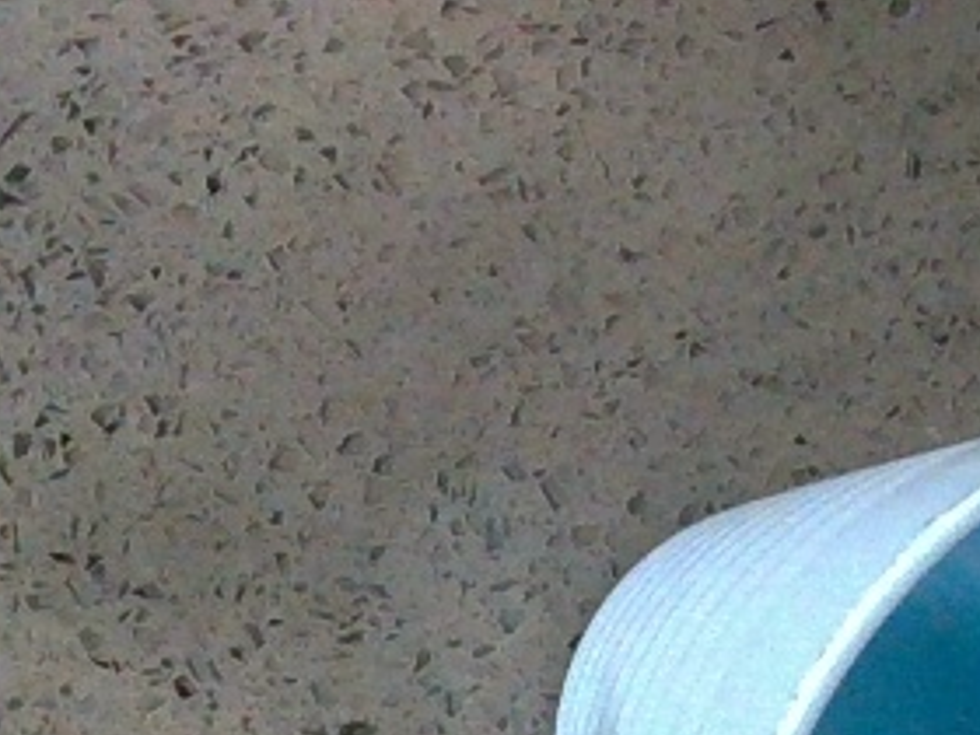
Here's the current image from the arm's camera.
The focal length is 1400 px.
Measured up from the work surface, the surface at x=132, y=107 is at 0.0 cm.
